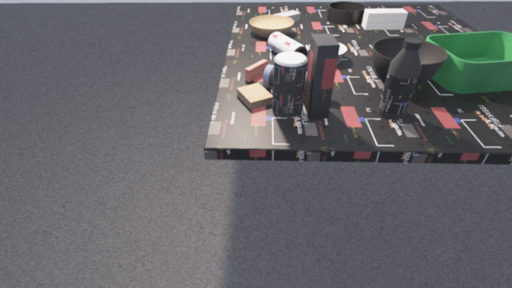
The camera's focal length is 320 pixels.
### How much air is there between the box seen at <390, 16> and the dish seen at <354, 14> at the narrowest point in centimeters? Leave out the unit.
1.6

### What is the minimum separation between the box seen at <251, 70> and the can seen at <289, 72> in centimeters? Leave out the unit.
12.6

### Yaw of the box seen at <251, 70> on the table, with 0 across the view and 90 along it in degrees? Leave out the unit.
51

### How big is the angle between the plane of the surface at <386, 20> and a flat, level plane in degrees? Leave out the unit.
90

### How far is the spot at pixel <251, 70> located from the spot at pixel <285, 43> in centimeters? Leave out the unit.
16.2

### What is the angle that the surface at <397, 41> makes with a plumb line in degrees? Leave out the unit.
6

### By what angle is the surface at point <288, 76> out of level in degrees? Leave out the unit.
90

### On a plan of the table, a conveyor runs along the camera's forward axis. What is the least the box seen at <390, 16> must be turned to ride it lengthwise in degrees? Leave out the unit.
89

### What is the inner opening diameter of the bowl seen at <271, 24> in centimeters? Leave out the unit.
14.2

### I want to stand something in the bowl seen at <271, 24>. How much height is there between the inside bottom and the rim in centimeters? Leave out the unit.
3.6

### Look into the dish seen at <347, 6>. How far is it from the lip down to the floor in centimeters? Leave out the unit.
4.5

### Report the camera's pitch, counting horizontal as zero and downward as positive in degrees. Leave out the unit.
38

